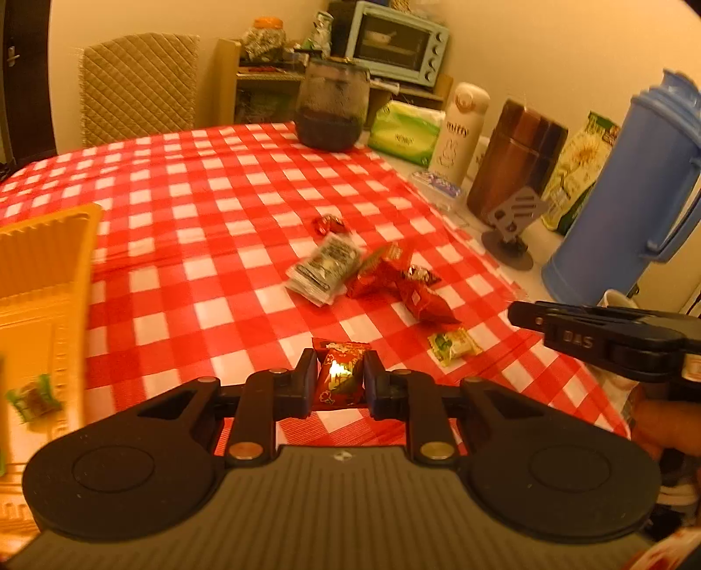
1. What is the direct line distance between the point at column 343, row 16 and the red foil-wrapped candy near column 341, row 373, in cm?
Straight line: 133.4 cm.
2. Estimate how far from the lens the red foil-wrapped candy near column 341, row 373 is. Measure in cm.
The depth is 13.3 cm.
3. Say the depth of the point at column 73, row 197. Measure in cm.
Close to 32.9 cm.
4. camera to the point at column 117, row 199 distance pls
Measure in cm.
34.6 cm, roughly.
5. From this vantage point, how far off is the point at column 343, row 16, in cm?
96.6 cm from the camera.
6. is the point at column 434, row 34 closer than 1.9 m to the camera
yep
